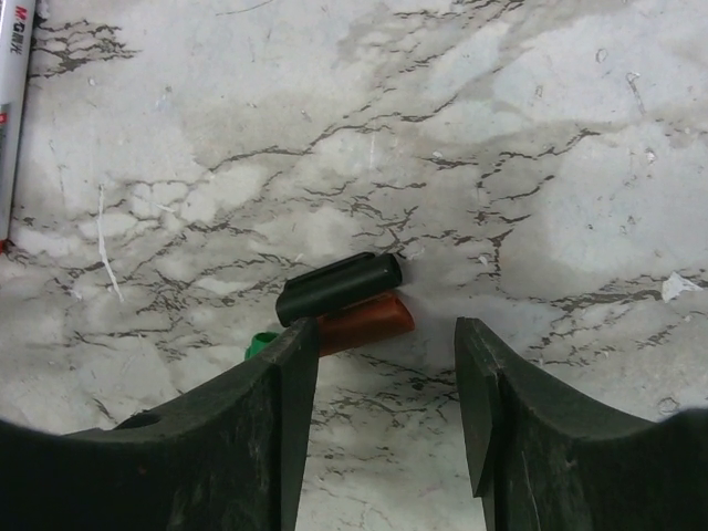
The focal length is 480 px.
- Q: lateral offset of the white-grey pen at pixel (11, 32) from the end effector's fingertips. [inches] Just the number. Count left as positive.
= +4.9
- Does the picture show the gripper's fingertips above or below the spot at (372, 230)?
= below
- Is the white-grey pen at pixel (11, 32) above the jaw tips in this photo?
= yes
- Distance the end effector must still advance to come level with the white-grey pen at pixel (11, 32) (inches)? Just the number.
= 3.2
